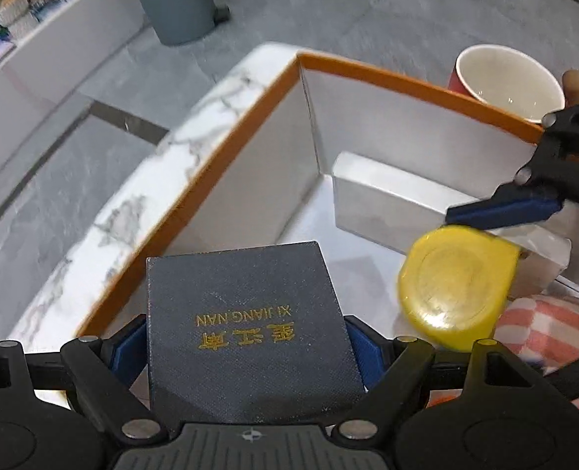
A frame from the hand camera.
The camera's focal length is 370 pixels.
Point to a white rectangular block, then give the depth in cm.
(x=383, y=200), 21 cm
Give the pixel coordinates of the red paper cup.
(x=508, y=82)
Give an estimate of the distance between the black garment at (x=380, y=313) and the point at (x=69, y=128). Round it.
not found
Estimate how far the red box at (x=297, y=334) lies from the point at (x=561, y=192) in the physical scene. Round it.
can't see any red box
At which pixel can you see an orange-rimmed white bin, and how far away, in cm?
(x=201, y=194), 17 cm
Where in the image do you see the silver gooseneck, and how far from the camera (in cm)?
not in this picture
